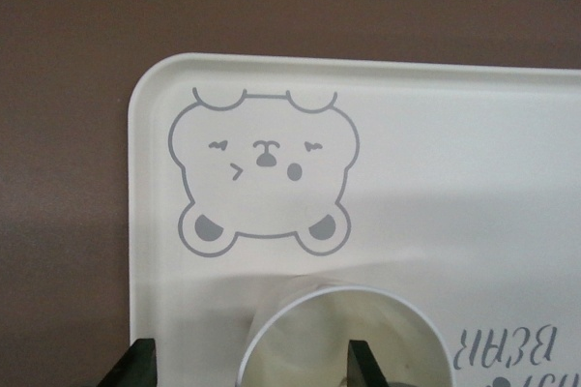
[request] Robot, how far forward along the tool axis is the cream bear tray at (421, 182) from your fingertips?
[reply] It's 2.2 inches.
[request] Determine the left-right offset of the cream bear tray at (421, 182) from the fingertips.
[reply] For the cream bear tray at (421, 182): 3.7 inches right.
